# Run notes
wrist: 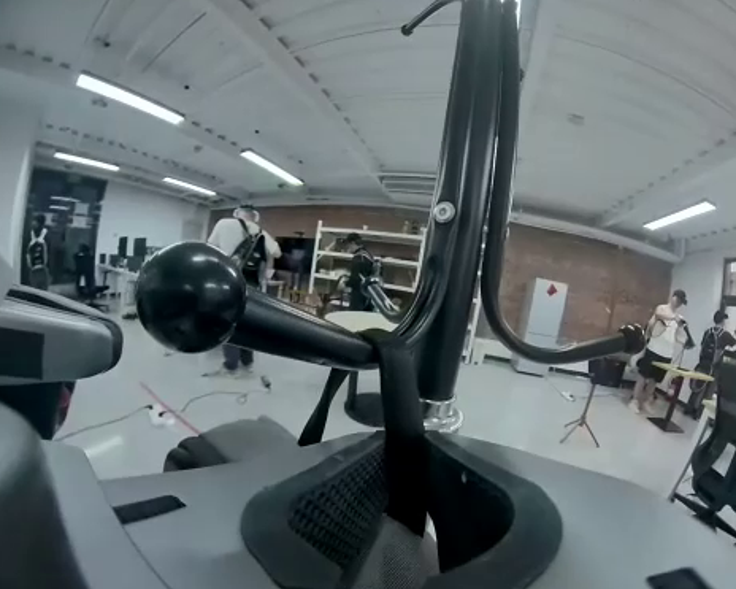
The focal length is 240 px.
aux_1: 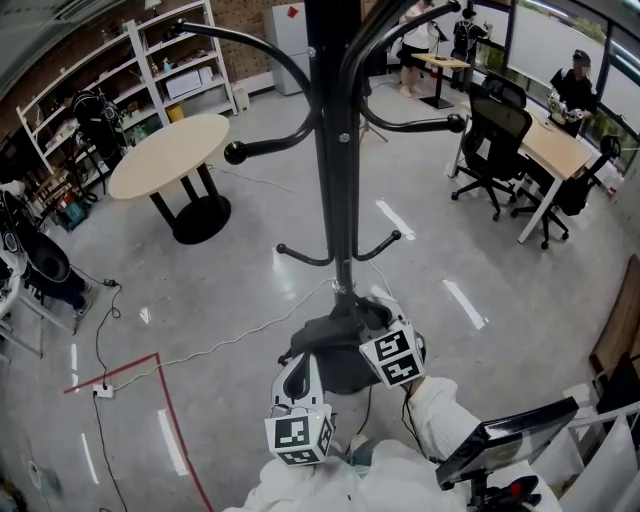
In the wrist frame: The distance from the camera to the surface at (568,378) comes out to 2.86 m.
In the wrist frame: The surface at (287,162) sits 3.85 m from the camera.
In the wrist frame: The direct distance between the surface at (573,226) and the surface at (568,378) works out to 2.54 m.
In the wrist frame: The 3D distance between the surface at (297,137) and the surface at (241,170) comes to 1.72 m.
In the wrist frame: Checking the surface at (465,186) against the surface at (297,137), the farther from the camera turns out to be the surface at (297,137).
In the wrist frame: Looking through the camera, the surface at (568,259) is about 3.14 m away.
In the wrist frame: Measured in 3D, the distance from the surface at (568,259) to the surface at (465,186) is 4.45 m.
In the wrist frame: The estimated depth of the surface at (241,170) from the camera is 4.09 m.
